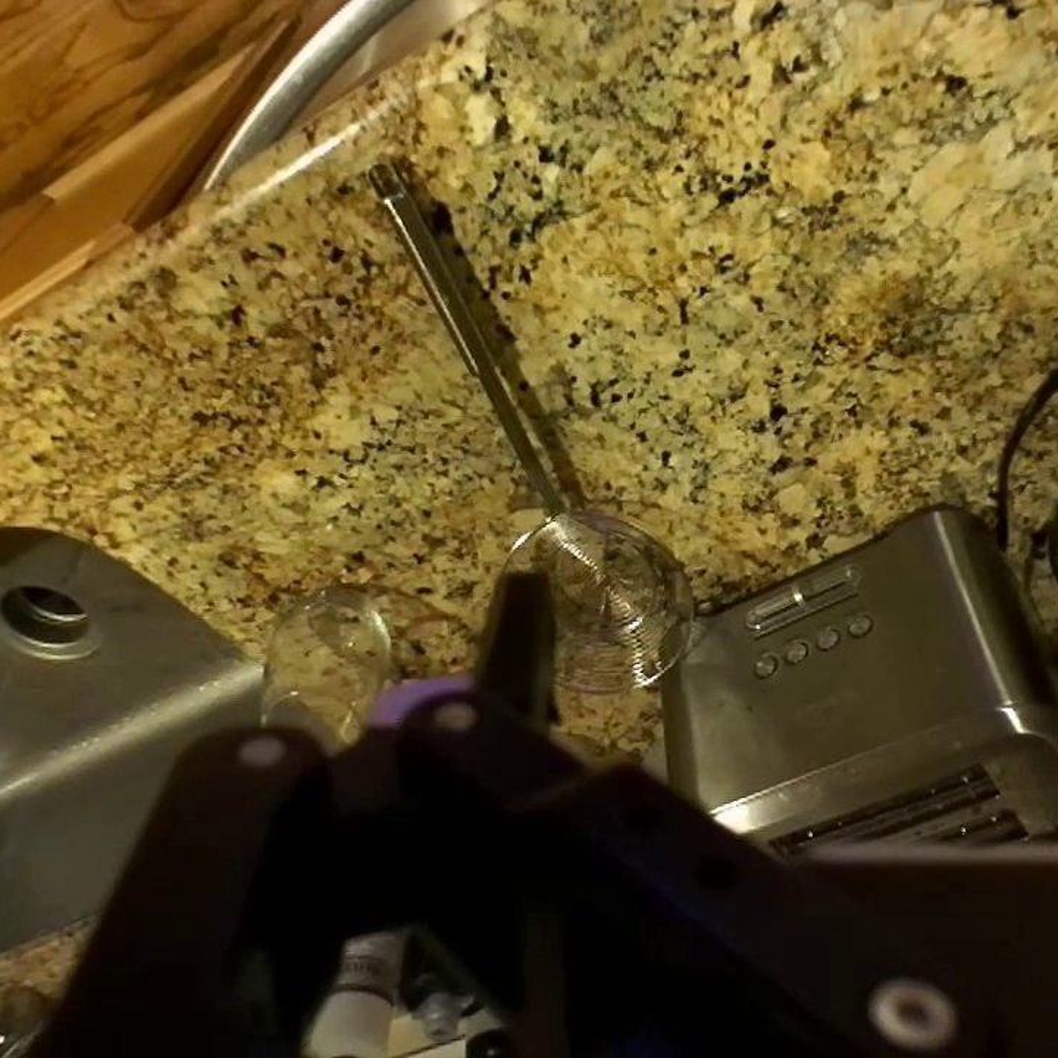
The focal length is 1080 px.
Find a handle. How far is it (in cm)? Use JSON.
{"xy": [437, 269], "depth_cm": 62.7}
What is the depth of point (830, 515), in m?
0.776
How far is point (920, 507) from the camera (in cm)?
77.5
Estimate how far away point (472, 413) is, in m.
0.708
